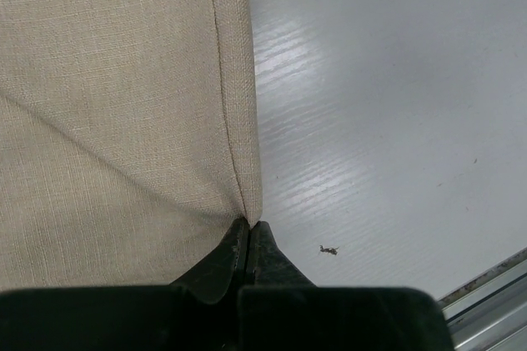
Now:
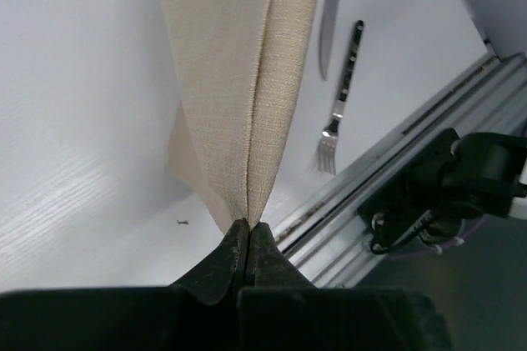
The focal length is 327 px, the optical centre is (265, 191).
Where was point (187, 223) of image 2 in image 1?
[334, 251]
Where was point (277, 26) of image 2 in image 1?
moved
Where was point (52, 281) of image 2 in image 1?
hidden
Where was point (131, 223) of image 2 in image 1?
hidden
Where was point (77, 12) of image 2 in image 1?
out of view
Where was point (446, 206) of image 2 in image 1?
moved
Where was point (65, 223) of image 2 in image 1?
[132, 215]
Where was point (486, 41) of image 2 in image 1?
out of view
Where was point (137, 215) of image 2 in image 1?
hidden
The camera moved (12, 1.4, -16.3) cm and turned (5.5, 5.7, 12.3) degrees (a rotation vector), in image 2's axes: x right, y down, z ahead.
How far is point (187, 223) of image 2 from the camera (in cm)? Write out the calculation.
In image 1: (334, 251)
Lens distortion: small
With the camera's turn undone = (334, 251) rotated by (-5.5, -5.7, -12.3) degrees = (316, 270)
Disparity in x = 316 − 187 = 129 px
Pixels from centre = 316 − 265 = 51 px
Depth = (focal length × move right − pixels from centre × move ahead) ÷ disparity = (327 × 12 − 51 × (-16.3)) ÷ 129 = (3924 − (-831.3)) ÷ 129 = 4755.3 ÷ 129 = 36.9 cm
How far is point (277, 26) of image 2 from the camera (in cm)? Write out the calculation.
In image 1: it moved, so can't triangulate
Depth ≈ 16.1 cm
